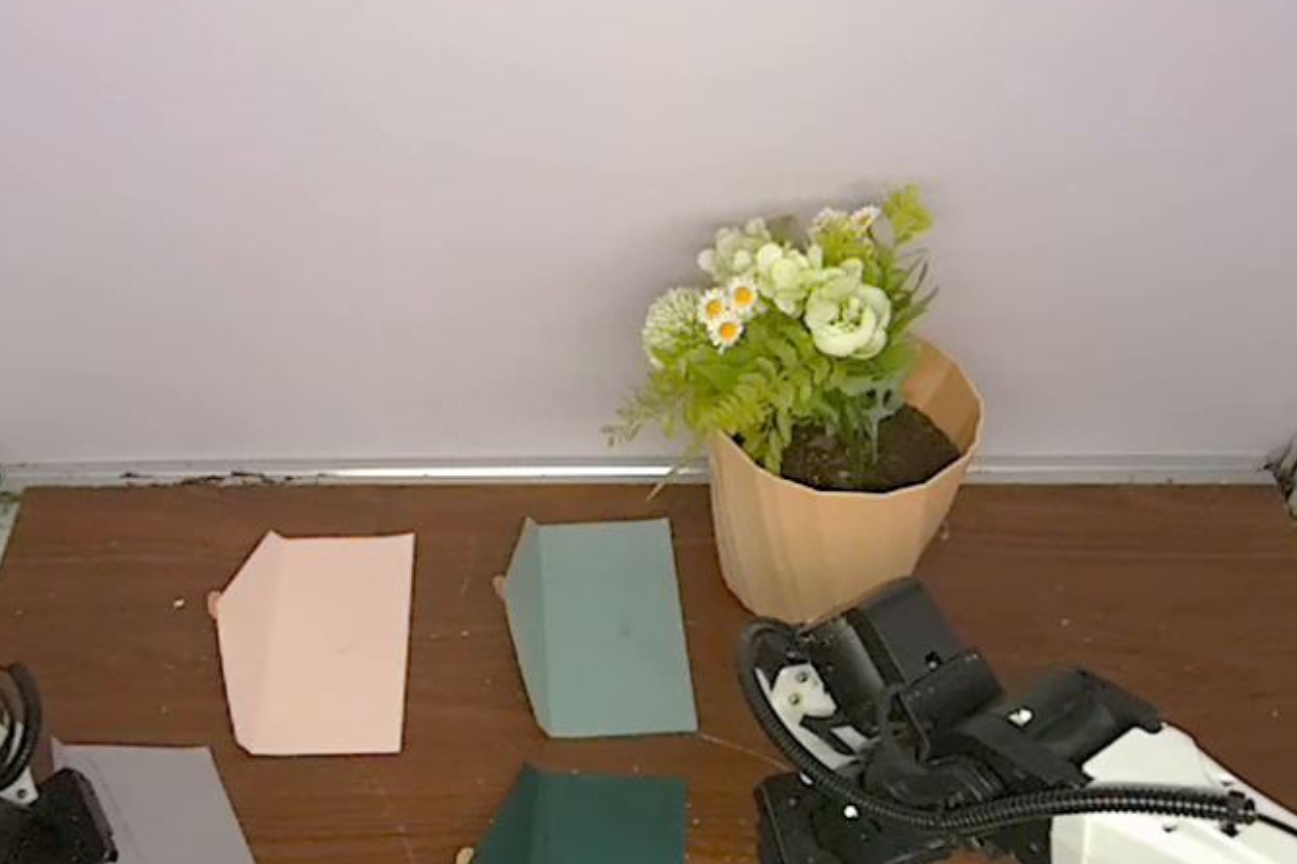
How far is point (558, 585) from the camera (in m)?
1.156
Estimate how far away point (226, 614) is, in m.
1.103
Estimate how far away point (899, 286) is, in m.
0.970
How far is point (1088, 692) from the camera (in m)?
0.605
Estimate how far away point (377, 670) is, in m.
1.104
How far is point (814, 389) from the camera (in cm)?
89.4
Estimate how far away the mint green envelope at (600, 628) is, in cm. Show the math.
Endpoints: (515, 628), (686, 628)
True size: about 13.8 cm
Size in pixels = 686 - 515 = 171 px
Focal length: about 1410 px
Depth = focal length * true size / size in pixels = 1410 * 13.8 / 171 = 113.8 cm
